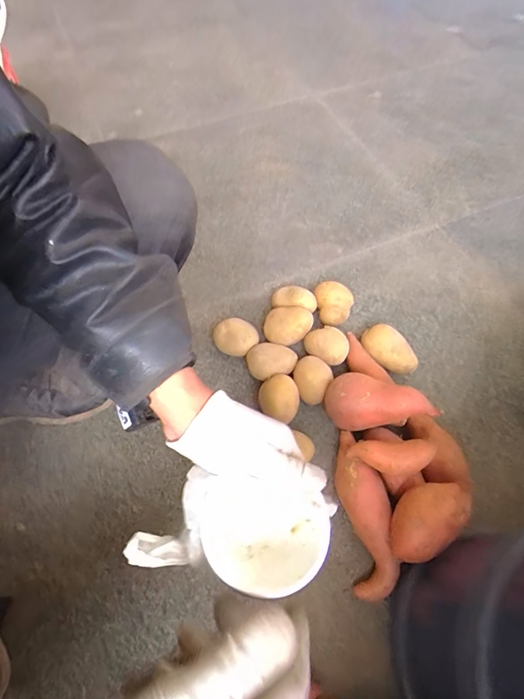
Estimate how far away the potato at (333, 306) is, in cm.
64.5
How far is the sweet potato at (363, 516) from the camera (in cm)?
48.2
